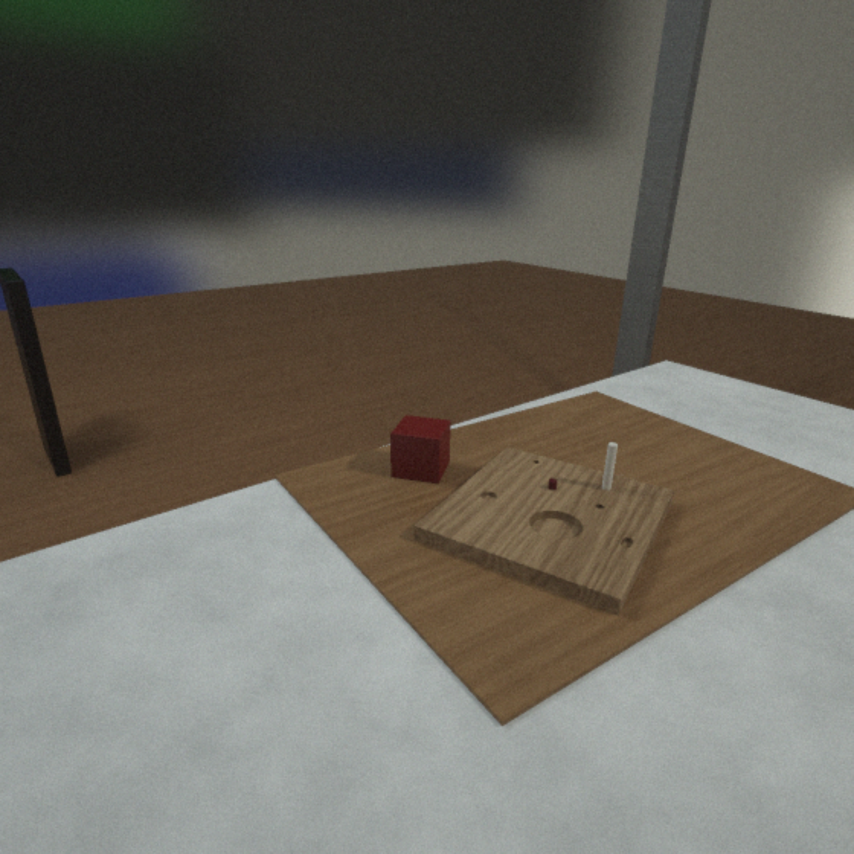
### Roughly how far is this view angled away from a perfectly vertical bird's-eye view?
67 deg

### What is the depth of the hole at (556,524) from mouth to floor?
0.6 cm

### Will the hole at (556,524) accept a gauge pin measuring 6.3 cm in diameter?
No

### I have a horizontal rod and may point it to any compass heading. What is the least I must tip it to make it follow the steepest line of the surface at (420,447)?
90 deg

